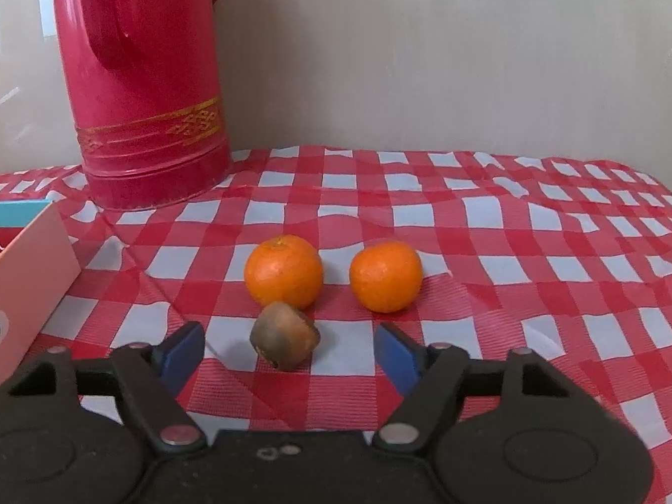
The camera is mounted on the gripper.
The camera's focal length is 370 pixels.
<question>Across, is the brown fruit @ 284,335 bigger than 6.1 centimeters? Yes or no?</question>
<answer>No</answer>
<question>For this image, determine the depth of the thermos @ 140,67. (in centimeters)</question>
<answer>24.3 centimeters</answer>
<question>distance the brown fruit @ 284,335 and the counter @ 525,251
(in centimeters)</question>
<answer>18.5 centimeters</answer>
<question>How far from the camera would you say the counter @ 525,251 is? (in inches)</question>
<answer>8.8 inches</answer>
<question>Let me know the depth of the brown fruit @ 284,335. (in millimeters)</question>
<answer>152 millimeters</answer>
